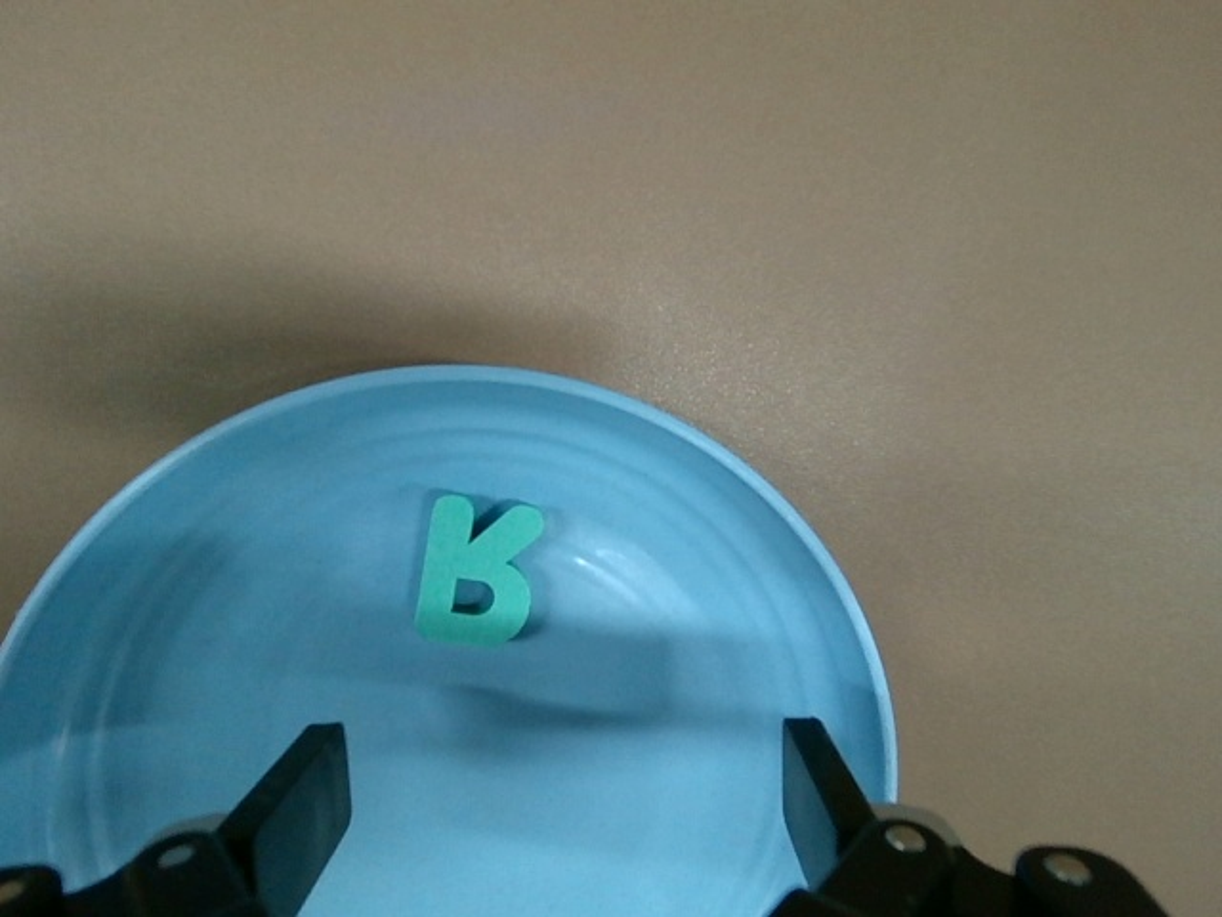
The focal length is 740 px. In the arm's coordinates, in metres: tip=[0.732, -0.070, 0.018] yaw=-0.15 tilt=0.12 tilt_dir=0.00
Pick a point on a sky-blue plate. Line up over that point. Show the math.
Sky-blue plate: pixel (800, 574)
Spot straight below the gripper: (562, 703)
Error right in the image ≈ 0.054 m
Error up in the image ≈ 0.032 m
Image right, in the arm's axes = (cos(yaw), sin(yaw)) = (cos(-0.15), sin(-0.15)) = (0.989, -0.149)
Image up, in the arm's axes = (-sin(yaw), cos(yaw)) = (0.149, 0.989)
Move = error right · image right + error up · image up = 0.054 · (0.989, -0.149) + 0.032 · (0.149, 0.989) = (0.058, 0.024) m
Goal = tip + move = (0.732, -0.070) + (0.058, 0.024) = (0.790, -0.046) m
Distance to move = √(0.058² + 0.024²) = 0.063 m
Lined up before the move (within 0.02 m)? 0.063 ≥ 0.02, so no
